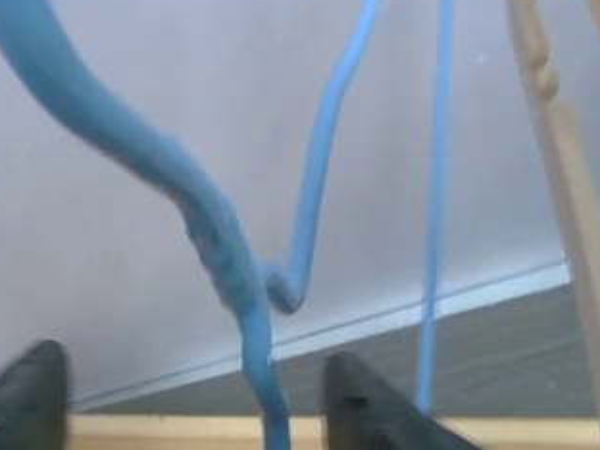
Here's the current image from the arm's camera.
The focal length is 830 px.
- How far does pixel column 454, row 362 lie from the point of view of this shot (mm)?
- 593 mm or so.
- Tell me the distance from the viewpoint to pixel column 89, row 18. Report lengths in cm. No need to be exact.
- Around 39 cm.
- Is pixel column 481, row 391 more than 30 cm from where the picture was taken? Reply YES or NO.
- YES.
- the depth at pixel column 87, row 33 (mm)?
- Depth: 393 mm.
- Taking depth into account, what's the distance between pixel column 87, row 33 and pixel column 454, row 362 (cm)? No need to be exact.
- I get 34 cm.
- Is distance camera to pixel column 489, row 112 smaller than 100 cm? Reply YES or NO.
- YES.
